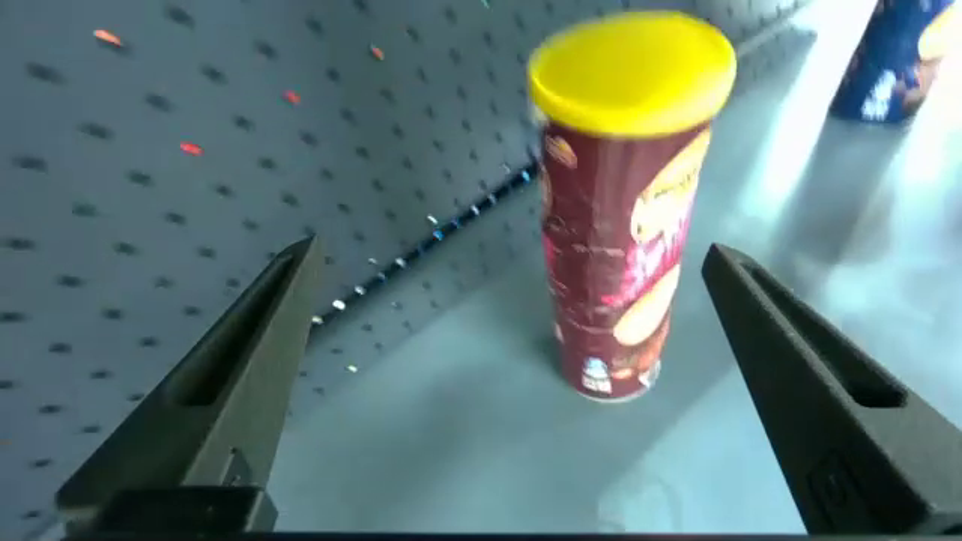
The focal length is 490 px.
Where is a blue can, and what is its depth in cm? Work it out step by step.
Position in the image: (904, 45)
Edges: (860, 42), (935, 76)
Apparent span = √((935 - 860)² + (76 - 42)²) = 82 px
Actual span ≈ 6.5 cm
Depth = focal length · actual span / apparent span = 490 · 6.5 / 82 = 38.8 cm
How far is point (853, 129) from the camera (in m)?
0.43
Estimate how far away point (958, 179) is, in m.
0.38
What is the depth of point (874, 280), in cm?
33.6
